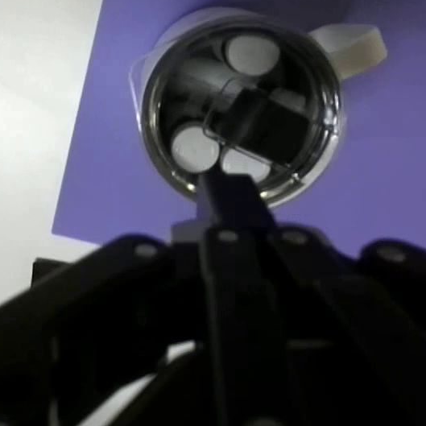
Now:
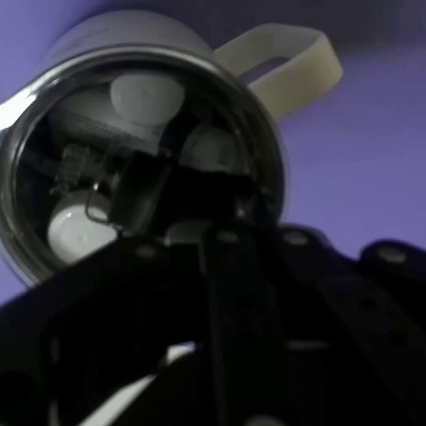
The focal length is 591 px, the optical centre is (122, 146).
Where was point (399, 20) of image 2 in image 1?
out of view
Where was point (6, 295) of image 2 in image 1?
[101, 224]
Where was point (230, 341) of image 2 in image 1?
on the gripper
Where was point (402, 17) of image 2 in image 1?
out of view
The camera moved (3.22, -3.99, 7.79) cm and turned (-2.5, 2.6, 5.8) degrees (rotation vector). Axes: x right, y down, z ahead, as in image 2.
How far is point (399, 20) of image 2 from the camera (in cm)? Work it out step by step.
Same point in image 1: out of view, so can't triangulate
Depth ≈ 24.9 cm
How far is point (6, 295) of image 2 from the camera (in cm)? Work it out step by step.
Same point in image 1: (101, 224)
Lens distortion: small
With the camera's turn undone = (101, 224) rotated by (2.5, -2.6, -5.8) degrees = (81, 201)
Parallax in y = 201 - 295 = -94 px
Pixels from centre = 201 - 146 = 55 px
Depth = (focal length · move down - pixels from centre · move ahead) / parallax = (591 · (-3.99) - 55 · 7.79) / (-94) = (-2358.09 - 428.45) / (-94) = -2786.54 / (-94) = 29.6 cm
